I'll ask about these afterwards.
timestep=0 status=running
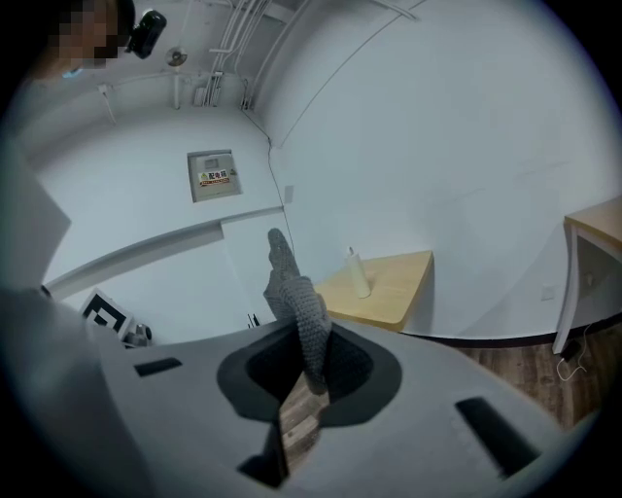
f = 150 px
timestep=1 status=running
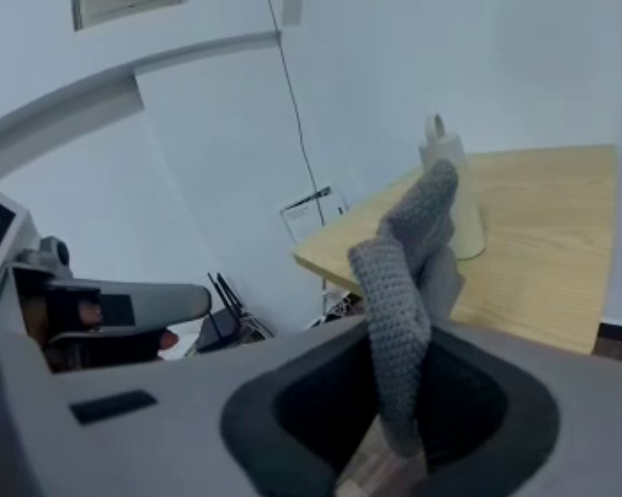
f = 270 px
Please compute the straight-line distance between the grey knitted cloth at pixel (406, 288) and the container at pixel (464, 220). 29.0 centimetres
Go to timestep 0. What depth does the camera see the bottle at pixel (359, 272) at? 53.5 centimetres
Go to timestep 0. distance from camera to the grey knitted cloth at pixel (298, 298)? 9.0 centimetres
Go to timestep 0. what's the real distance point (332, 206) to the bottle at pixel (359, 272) 75.6 centimetres
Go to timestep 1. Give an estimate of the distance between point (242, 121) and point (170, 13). 55.8 centimetres
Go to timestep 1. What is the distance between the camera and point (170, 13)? 82.6 centimetres
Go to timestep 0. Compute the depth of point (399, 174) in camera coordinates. 71.9 centimetres
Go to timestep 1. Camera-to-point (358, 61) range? 87.2 centimetres
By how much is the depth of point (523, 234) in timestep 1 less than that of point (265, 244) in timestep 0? 108.7 centimetres
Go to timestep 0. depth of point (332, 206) 116.4 centimetres
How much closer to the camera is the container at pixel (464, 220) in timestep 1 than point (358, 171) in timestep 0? 58.2 centimetres
